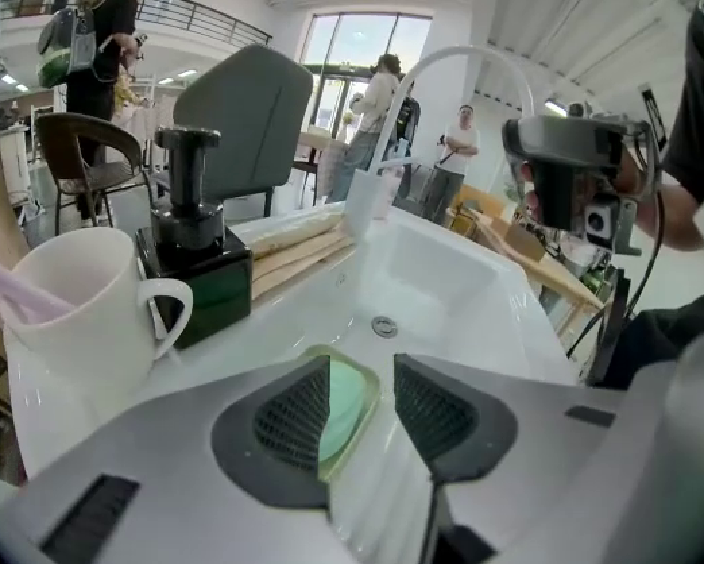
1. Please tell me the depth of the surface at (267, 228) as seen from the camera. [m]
0.222 meters
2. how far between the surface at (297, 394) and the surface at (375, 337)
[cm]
33.7 centimeters
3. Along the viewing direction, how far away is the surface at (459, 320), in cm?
45.8 centimeters
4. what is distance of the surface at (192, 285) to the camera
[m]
0.103 meters
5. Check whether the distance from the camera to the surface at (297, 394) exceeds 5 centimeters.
yes
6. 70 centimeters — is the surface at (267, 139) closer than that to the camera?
yes
